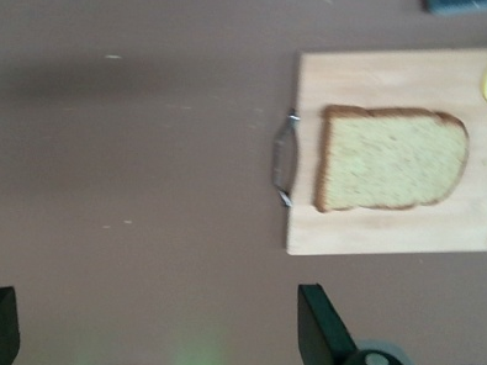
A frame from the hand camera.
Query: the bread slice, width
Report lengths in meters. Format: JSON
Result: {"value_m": 0.149}
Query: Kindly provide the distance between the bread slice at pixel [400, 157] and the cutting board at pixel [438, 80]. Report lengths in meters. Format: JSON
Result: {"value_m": 0.084}
